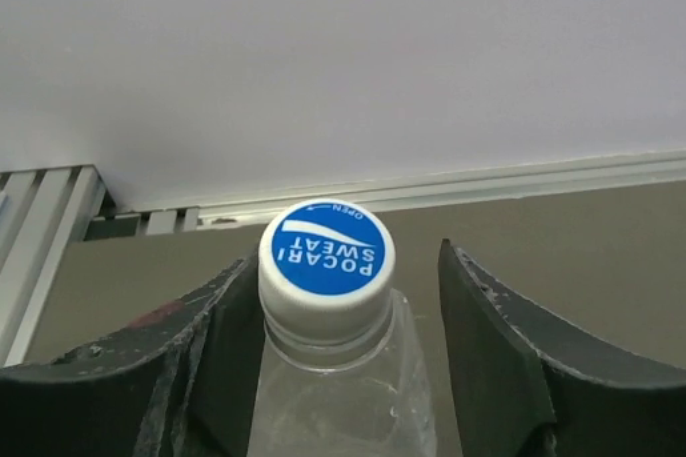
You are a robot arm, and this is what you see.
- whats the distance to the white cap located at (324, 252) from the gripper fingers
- Something like 3.2 centimetres.
